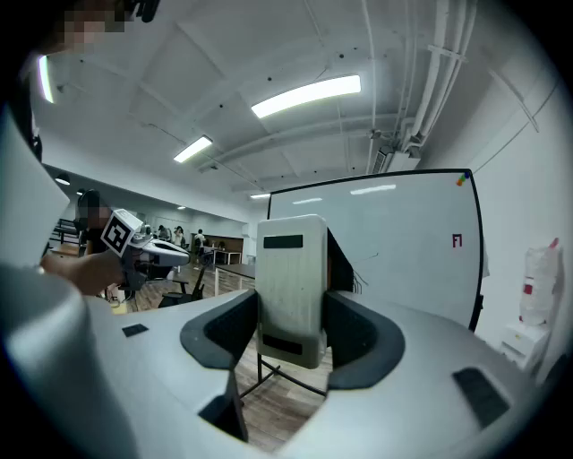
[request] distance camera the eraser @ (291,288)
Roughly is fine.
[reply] 9 centimeters
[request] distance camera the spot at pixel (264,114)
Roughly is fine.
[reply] 139 centimeters
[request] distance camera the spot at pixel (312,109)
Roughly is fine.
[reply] 197 centimeters
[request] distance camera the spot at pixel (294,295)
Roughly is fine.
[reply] 9 centimeters
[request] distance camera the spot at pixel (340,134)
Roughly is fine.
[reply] 219 centimeters
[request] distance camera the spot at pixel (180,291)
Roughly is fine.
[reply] 246 centimeters
